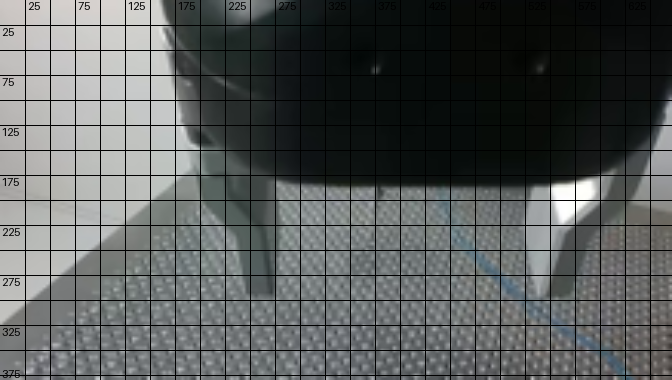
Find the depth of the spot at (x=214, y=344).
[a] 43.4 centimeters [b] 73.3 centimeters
[b] 73.3 centimeters
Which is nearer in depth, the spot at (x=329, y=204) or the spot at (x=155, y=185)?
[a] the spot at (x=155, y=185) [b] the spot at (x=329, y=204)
[b] the spot at (x=329, y=204)
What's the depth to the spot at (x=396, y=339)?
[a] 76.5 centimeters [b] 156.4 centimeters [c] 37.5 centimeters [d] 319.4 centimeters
[a] 76.5 centimeters
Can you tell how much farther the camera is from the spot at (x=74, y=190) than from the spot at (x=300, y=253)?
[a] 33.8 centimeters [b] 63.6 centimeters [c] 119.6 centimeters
[c] 119.6 centimeters
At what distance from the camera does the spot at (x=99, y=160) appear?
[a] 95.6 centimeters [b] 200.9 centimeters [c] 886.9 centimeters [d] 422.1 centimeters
[b] 200.9 centimeters
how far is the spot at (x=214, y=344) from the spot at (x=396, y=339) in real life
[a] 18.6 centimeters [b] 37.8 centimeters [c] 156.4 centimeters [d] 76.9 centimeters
[a] 18.6 centimeters
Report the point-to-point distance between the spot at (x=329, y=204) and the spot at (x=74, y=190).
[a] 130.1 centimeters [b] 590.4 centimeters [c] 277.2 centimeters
[a] 130.1 centimeters
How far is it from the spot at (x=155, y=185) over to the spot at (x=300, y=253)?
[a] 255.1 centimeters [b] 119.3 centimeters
[b] 119.3 centimeters
